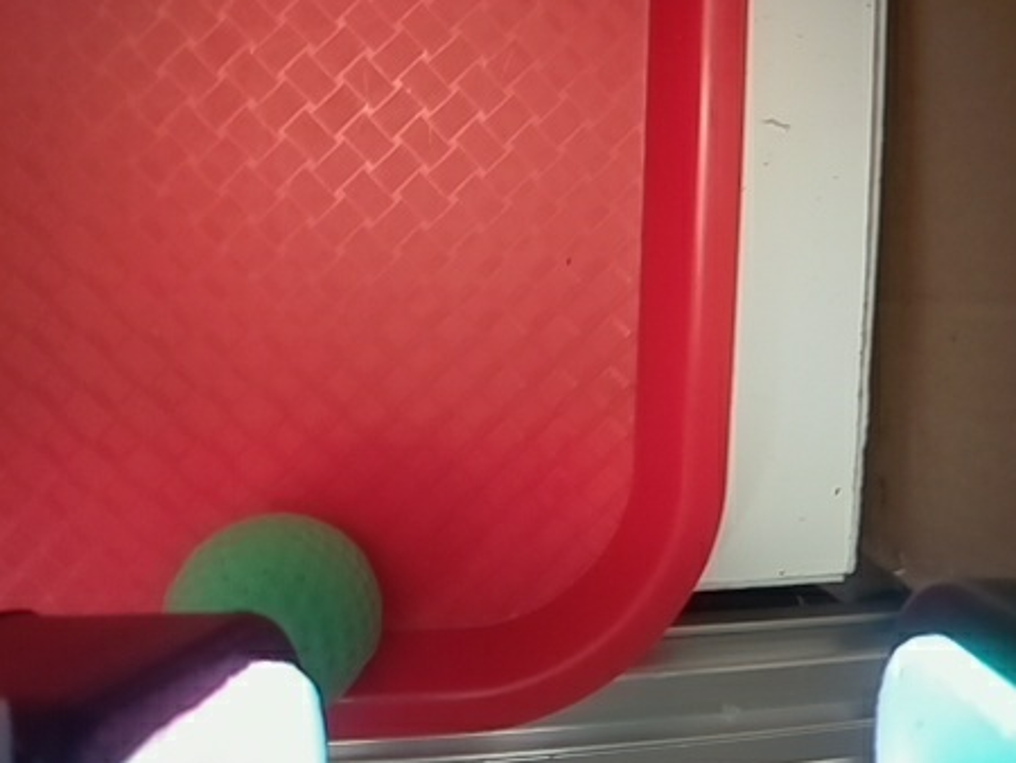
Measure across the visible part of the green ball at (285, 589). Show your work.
Real size ≈ 3.8 cm
Edges: (205, 541), (376, 643)
Size in pixels = √((376 - 205)² + (643 - 541)²) = 199 px
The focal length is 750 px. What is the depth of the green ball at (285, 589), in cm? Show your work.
Depth = focal length × real size / size in pixels = 750 × 3.8 / 199 = 14.3 cm
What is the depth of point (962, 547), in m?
0.168
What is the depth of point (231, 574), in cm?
13.2
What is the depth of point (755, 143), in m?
0.176
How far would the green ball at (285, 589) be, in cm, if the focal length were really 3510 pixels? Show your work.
Depth = focal length × real size / size in pixels = 3510 × 3.8 / 199 = 67.0 cm
